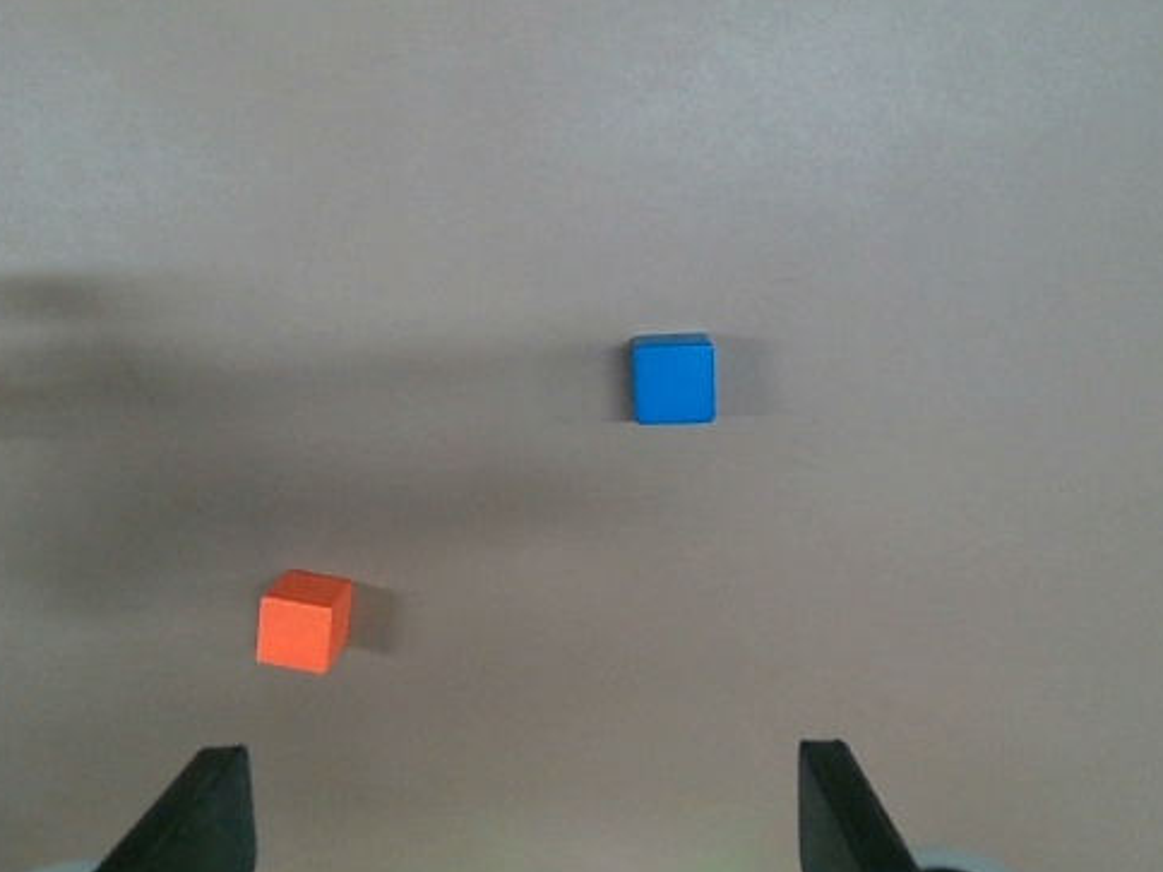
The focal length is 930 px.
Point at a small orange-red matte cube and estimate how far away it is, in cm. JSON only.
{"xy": [306, 608], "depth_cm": 62.3}
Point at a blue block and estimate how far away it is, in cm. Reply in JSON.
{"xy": [674, 366], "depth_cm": 57.2}
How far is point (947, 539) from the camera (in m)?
0.63
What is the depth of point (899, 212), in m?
0.59
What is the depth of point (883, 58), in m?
0.57
